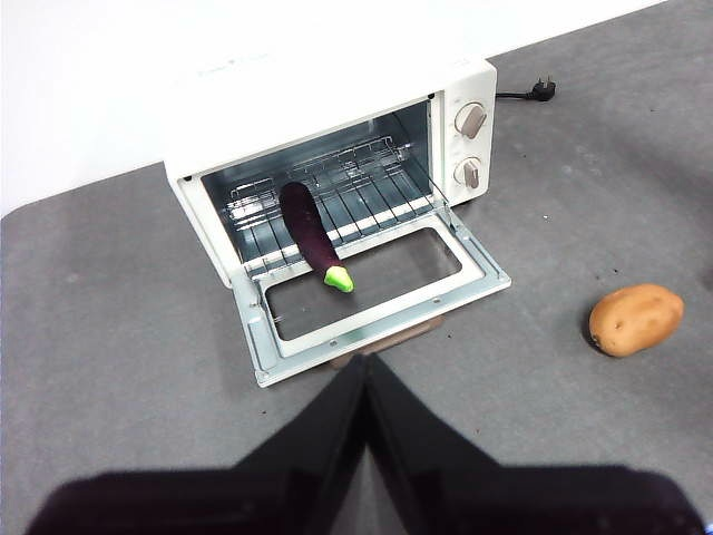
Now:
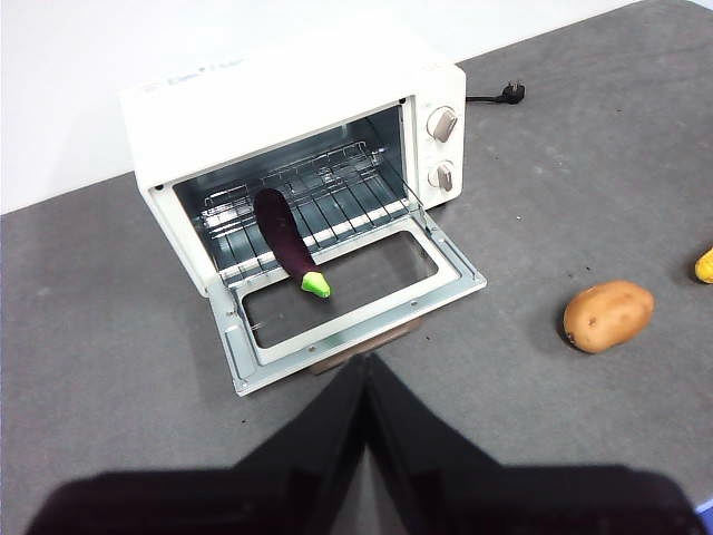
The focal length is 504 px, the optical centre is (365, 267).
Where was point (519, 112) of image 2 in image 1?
[549, 109]
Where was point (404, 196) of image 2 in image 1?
[430, 193]
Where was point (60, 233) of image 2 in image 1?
[90, 221]
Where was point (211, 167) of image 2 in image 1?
[238, 159]
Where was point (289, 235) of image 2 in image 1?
[313, 229]
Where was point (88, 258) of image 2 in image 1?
[116, 246]
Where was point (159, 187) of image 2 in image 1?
[188, 178]
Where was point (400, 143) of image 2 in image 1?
[427, 138]
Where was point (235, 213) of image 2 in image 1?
[261, 205]
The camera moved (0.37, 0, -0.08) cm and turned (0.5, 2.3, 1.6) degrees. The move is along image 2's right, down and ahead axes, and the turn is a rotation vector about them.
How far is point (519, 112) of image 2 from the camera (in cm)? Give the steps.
Match in image 1: (549, 109)
Lens distortion: small
Corrected for the turn = (549, 109) rotated by (-0.5, -2.3, -1.6) degrees = (522, 111)
Disparity in x = 522 − 519 = 3 px, too small to triangulate
Depth by eye ≈ 83.0 cm
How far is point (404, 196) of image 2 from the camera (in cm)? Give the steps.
Match in image 1: (430, 193)
Lens distortion: small
Corrected for the turn = (430, 193) rotated by (-0.5, -2.3, -1.6) degrees = (407, 196)
Disparity in x = 407 − 404 = 3 px, too small to triangulate
Depth by eye ≈ 65.1 cm
